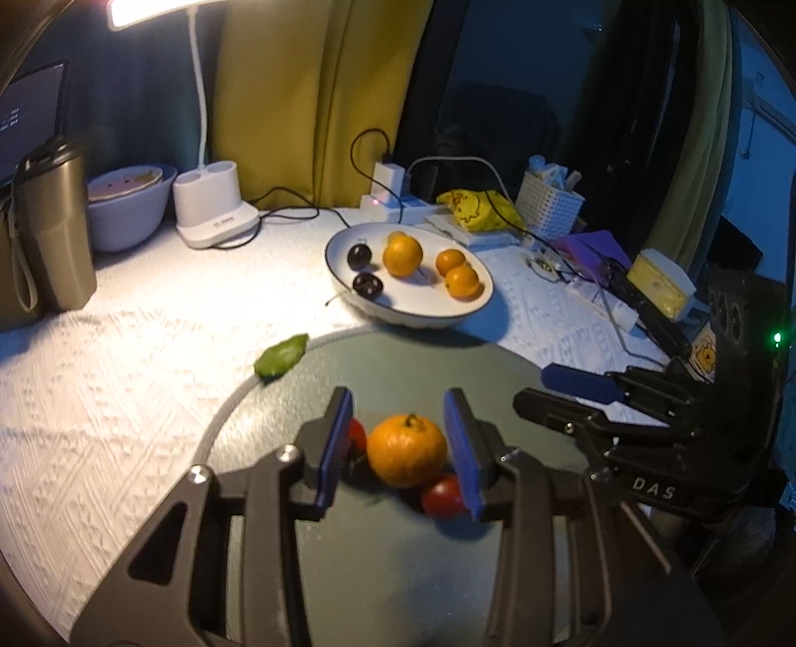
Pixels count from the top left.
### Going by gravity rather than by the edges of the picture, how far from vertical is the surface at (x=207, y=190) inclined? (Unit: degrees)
Roughly 3 deg

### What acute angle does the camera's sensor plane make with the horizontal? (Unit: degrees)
Roughly 50 deg

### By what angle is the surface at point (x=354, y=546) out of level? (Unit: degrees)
Roughly 0 deg

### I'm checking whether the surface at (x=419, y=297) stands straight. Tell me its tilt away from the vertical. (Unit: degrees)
Roughly 87 deg

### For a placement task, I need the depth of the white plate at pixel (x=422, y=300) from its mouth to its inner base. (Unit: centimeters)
Roughly 2 cm

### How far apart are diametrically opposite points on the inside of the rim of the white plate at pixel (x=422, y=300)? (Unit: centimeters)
Roughly 17 cm

